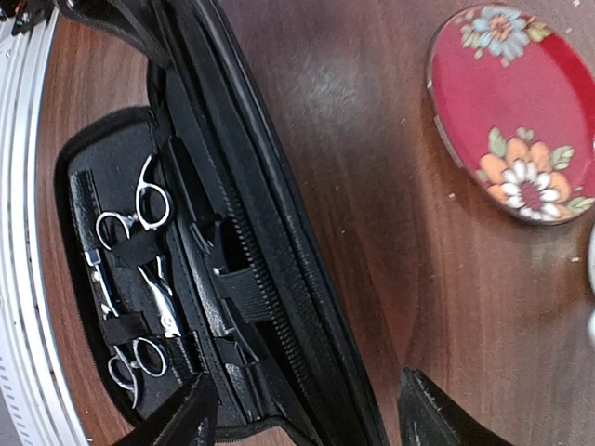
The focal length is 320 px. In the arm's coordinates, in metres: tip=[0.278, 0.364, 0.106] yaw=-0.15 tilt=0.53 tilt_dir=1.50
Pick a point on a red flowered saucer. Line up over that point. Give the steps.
Red flowered saucer: at (513, 90)
Going straight down, the gripper lands at: (314, 329)
Offset right in the picture ≈ 0.141 m
Offset up in the picture ≈ 0.149 m
Picture right, in the arm's axes = (cos(yaw), sin(yaw)) = (cos(-0.15), sin(-0.15)) = (0.989, -0.149)
Picture up, in the arm's axes = (-sin(yaw), cos(yaw)) = (0.149, 0.989)
Move = offset right × picture right + offset up × picture up = 0.141 × (0.989, -0.149) + 0.149 × (0.149, 0.989) = (0.162, 0.126) m
New position = tip + move = (0.278, 0.364) + (0.162, 0.126) = (0.440, 0.490) m
Distance to move = √(0.162² + 0.126²) = 0.205 m
Lined up before moving (within 0.02 m)? 0.205 ≥ 0.02, so no
